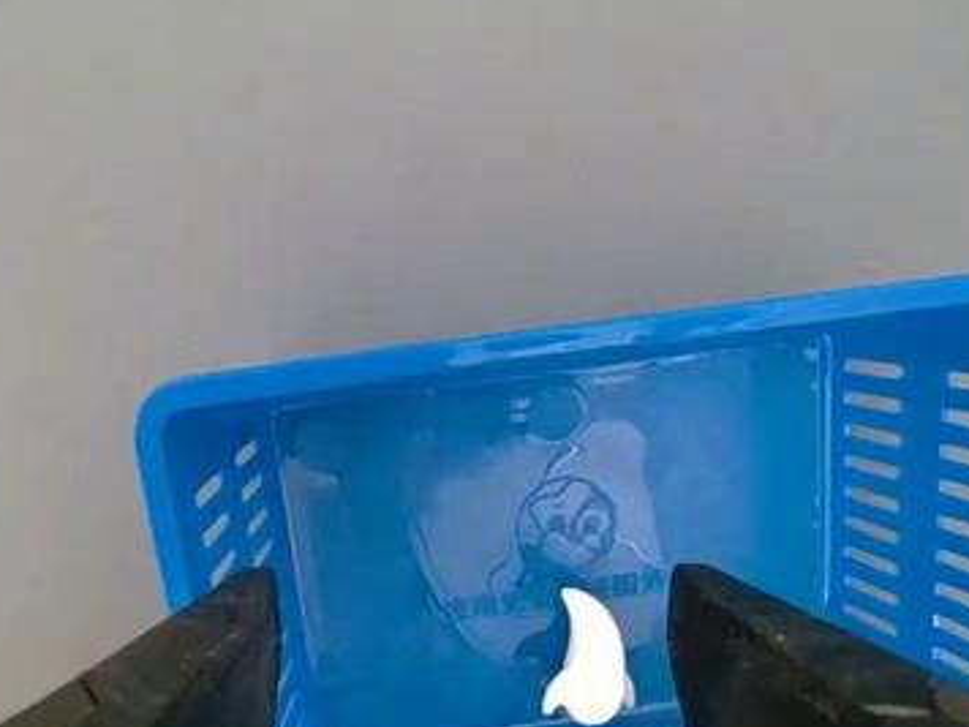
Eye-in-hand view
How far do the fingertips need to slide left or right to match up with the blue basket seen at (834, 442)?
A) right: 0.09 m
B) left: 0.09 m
A
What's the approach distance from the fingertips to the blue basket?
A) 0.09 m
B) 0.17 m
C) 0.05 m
A
